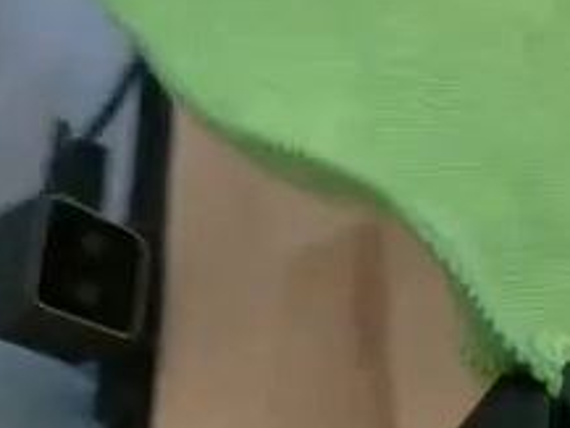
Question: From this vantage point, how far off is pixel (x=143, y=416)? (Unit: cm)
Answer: 31.3

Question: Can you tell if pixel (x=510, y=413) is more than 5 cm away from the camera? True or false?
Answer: true

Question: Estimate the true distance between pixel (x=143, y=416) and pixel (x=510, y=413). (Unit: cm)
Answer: 24.5

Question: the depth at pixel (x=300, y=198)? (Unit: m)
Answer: 0.313

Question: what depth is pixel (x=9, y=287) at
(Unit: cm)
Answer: 30.6

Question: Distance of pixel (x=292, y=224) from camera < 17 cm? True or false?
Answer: false

